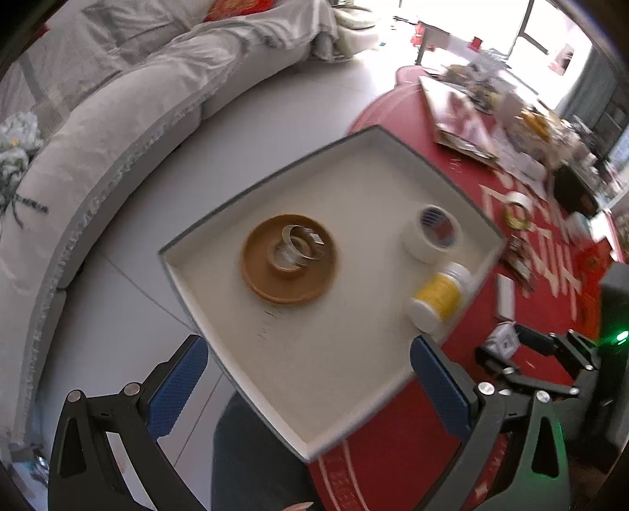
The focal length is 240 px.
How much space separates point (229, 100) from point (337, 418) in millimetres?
1071

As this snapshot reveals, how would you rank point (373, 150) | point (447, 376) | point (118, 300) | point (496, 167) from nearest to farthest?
point (447, 376) < point (373, 150) < point (496, 167) < point (118, 300)

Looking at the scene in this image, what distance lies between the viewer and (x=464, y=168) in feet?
0.936

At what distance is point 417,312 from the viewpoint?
17.1 cm

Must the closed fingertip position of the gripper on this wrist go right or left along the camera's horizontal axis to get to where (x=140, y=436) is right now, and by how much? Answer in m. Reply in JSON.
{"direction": "left", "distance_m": 0.045}

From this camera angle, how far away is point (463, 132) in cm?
29.2

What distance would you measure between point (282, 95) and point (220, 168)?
61.8 centimetres

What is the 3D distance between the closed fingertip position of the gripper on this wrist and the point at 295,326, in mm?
62

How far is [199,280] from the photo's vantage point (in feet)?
0.670

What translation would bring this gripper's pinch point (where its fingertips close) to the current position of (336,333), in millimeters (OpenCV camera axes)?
(23, 18, 59)

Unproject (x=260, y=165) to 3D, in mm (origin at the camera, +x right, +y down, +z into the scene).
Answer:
(-181, -385, 839)

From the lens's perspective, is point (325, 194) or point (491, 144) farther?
point (491, 144)

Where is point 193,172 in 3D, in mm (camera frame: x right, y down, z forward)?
(-445, -369, 808)

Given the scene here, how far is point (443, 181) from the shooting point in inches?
8.97

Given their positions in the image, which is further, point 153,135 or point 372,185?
point 153,135

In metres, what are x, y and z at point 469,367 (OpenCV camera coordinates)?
(0.156, 0.096, 0.181)

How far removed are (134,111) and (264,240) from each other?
62.7 cm

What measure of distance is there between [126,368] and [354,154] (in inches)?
31.82

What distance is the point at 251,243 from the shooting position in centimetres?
20.5

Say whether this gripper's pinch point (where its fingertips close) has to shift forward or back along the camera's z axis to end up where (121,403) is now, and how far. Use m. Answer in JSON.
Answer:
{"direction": "back", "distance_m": 0.080}

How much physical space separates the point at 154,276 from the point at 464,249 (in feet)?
2.576

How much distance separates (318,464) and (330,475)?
1.5cm

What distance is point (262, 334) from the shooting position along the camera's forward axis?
0.615 ft

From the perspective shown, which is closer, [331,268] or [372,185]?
[331,268]

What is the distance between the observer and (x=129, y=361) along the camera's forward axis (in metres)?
0.550

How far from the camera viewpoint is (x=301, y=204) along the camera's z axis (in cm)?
23.7

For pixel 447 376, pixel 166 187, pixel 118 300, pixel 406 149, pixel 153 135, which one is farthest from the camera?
pixel 166 187
